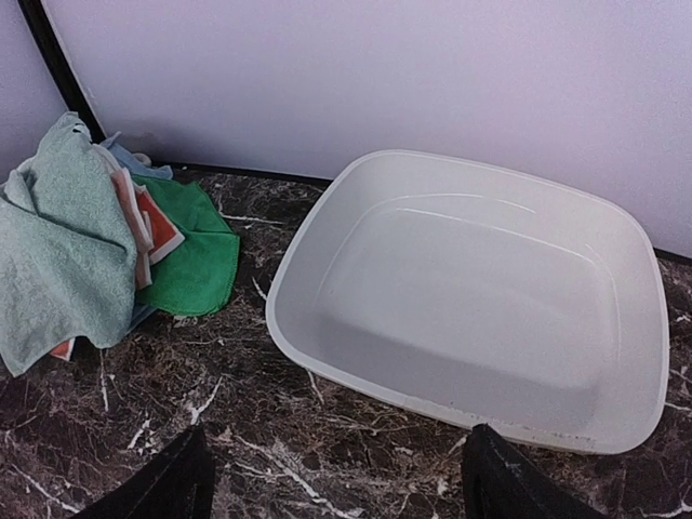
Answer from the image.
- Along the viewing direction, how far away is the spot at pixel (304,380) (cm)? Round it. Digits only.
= 34
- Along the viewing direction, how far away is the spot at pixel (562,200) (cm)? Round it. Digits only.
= 36
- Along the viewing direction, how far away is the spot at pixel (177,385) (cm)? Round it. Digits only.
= 35
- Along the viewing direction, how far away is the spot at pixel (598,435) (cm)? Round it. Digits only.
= 23
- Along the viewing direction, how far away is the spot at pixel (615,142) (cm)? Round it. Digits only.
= 32
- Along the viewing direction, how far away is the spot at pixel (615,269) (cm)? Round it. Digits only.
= 34
